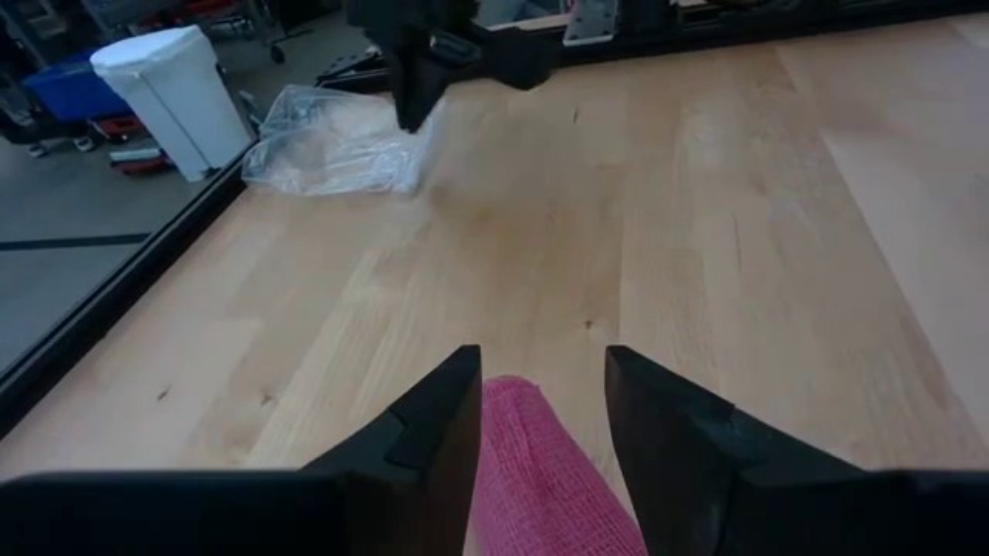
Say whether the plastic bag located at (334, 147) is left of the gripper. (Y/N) Y
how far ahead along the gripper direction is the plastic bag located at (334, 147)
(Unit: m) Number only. 0.403
